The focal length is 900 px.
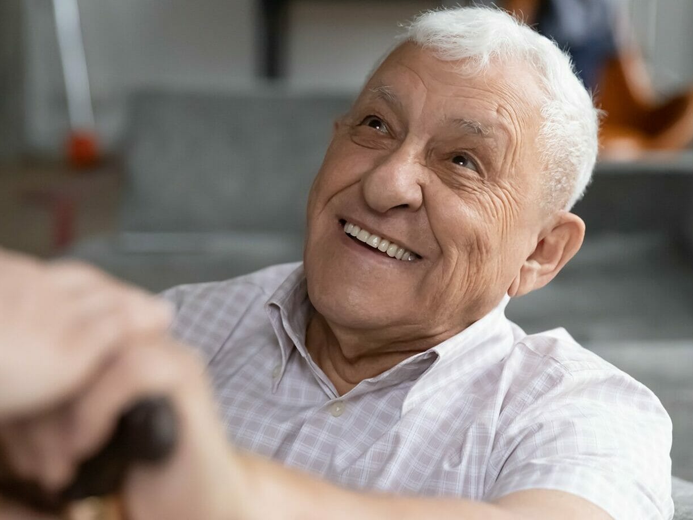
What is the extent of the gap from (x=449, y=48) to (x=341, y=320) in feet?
1.40

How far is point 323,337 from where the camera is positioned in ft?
4.68

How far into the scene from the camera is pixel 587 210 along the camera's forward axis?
10.3 feet

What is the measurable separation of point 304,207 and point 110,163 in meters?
3.96

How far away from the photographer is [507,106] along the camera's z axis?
4.26 ft

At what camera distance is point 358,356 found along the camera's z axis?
4.45 feet

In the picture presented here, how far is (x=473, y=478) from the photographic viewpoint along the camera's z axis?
43.9 inches

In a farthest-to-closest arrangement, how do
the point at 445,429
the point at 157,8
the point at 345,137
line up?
the point at 157,8 > the point at 345,137 > the point at 445,429

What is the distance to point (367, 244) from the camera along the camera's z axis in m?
1.32

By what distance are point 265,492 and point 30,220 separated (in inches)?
185

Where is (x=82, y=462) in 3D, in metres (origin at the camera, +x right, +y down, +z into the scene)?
(-0.14, 0.11, 0.48)

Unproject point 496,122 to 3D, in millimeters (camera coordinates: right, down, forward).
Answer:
(214, -196, 1291)

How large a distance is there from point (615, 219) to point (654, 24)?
13.3 feet

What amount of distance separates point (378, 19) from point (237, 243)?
4.20 m

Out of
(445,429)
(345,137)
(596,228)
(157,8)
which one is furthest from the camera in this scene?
(157,8)

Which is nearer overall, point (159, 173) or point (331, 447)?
point (331, 447)

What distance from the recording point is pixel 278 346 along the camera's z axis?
1.41m

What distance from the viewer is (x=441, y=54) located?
132 centimetres

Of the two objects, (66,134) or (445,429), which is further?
(66,134)

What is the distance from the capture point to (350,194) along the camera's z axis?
4.42 ft

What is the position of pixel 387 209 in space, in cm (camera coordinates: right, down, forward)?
(6, -7, 129)

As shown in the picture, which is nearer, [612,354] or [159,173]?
[612,354]

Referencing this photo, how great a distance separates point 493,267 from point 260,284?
413 mm
